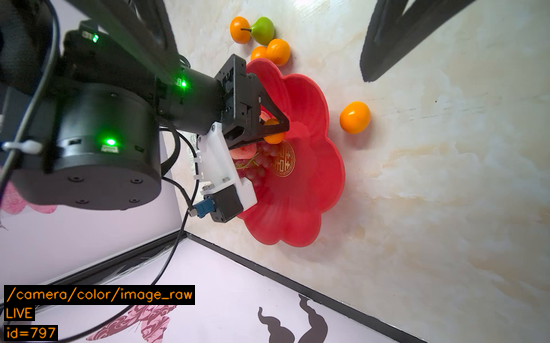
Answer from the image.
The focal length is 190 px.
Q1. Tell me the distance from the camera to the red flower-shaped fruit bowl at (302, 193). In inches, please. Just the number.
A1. 11.9

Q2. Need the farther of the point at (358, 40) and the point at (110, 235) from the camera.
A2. point at (110, 235)

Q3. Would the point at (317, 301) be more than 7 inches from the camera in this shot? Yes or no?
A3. Yes.

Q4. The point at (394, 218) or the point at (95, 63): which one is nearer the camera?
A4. point at (95, 63)

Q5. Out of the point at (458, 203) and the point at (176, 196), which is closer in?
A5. point at (458, 203)

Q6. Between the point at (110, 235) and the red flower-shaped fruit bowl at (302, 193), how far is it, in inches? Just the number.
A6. 26.0

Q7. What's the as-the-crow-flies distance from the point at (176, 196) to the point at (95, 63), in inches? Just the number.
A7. 23.8

